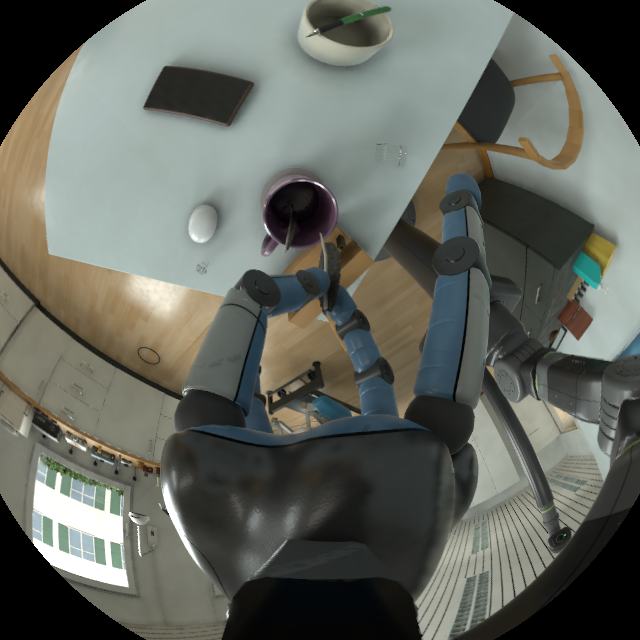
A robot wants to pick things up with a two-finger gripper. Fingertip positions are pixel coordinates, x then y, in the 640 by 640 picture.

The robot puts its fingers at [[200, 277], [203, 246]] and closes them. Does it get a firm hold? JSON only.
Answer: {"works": true}

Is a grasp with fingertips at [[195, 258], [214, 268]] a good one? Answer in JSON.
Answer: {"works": true}

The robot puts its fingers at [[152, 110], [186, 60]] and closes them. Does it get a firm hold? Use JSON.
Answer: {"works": false, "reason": "finger_hits_object"}

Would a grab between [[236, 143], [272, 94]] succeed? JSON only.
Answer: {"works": false, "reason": "misses"}

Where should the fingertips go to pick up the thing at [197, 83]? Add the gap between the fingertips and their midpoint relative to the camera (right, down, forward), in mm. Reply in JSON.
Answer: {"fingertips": [[181, 120], [209, 68]], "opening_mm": 90, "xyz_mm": [-173, -313, 148]}

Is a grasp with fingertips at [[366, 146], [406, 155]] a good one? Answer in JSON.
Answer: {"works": true}

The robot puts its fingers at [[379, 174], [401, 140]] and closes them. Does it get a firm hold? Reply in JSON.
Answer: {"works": true}

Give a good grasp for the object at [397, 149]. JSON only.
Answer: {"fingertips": [[370, 172], [403, 139]]}

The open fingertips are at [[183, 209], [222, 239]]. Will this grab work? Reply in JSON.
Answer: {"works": true}

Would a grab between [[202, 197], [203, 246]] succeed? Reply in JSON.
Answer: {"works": true}

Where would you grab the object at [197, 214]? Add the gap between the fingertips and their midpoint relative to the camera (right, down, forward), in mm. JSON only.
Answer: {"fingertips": [[186, 216], [222, 229]], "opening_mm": 64, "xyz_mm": [-179, -151, 285]}

